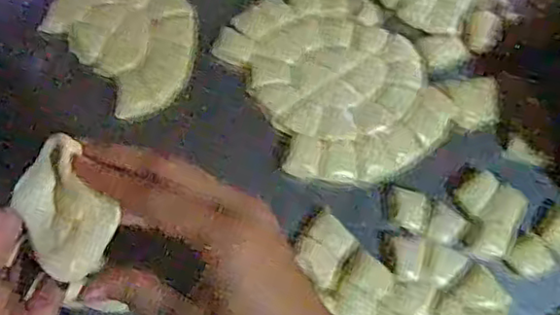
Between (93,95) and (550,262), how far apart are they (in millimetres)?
460

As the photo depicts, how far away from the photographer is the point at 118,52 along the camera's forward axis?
0.633 m

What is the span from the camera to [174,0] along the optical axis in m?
0.670

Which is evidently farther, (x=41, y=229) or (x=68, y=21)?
(x=68, y=21)

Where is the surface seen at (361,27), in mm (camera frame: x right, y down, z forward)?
(84, -139, 694)

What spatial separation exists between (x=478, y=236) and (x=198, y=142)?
0.277m

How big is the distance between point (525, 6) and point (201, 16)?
1.165 ft

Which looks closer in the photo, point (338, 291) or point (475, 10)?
point (338, 291)

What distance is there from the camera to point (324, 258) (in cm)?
60.7

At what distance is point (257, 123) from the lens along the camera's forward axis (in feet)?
2.092

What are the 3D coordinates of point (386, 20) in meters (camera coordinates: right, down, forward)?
(0.111, -0.148, 0.703)

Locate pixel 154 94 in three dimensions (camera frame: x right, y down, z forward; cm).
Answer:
(-12.6, -6.3, 62.5)

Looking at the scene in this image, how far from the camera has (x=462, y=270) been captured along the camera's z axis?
63.3 cm

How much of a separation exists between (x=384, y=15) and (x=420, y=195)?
200 millimetres

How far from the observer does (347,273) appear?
2.002 feet

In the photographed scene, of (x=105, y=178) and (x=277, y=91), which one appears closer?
(x=105, y=178)

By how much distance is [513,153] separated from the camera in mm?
679

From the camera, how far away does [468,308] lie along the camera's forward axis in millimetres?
623

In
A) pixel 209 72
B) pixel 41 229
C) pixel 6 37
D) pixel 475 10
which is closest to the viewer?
pixel 41 229

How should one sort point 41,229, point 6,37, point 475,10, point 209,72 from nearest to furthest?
point 41,229
point 6,37
point 209,72
point 475,10

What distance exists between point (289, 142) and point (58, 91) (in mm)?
231

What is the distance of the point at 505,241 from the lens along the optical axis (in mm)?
649

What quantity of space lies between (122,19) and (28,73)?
117 mm
